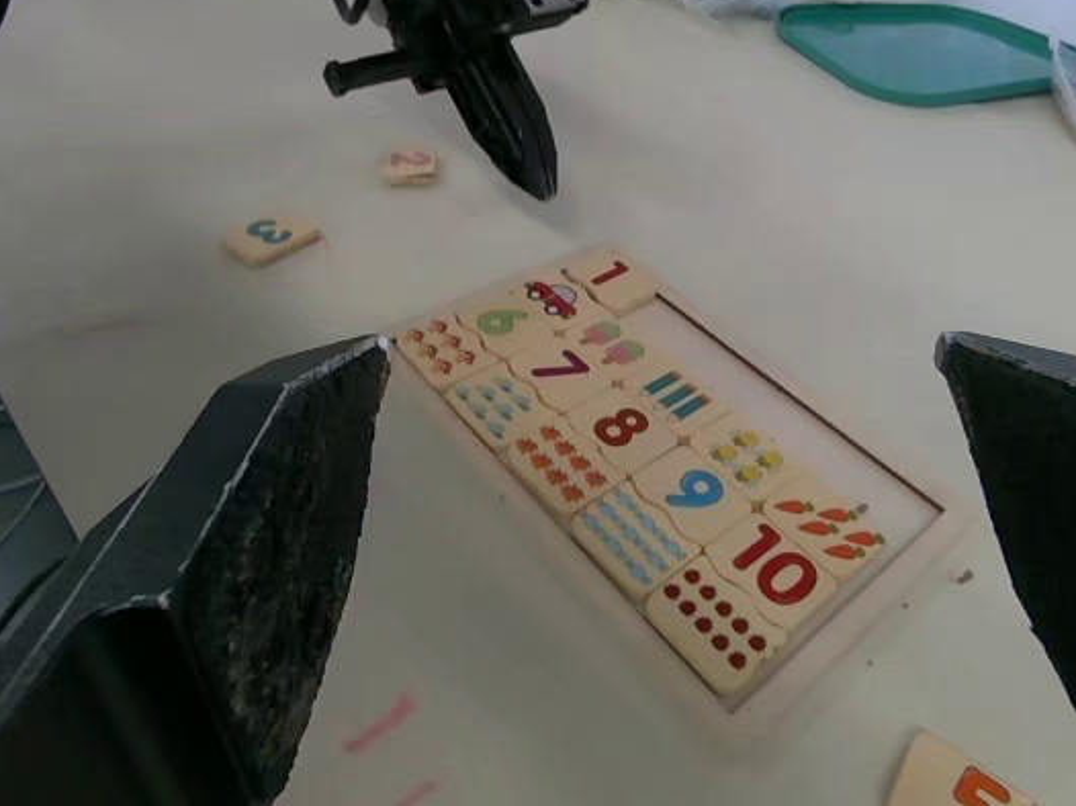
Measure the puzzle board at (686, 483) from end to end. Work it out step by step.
Physical size ≈ 19.5 cm
Edge pixels: (473, 297), (860, 635)
Apparent size = √((860 - 473)² + (635 - 297)²) = 514 px
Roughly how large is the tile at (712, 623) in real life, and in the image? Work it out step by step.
Physical size ≈ 3.5 cm
Edge pixels: (671, 580), (755, 669)
Apparent size = √((755 - 671)² + (669 - 580)²) = 122 px
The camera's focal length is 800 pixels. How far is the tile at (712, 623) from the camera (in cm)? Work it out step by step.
Depth = focal length · physical size / apparent size = 800 · 3.5 / 122 = 23.0 cm
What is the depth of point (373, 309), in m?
0.336
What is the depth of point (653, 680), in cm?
22.4
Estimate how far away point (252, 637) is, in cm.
6.5
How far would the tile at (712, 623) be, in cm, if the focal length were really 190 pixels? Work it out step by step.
Depth = focal length · physical size / apparent size = 190 · 3.5 / 122 = 5.5 cm
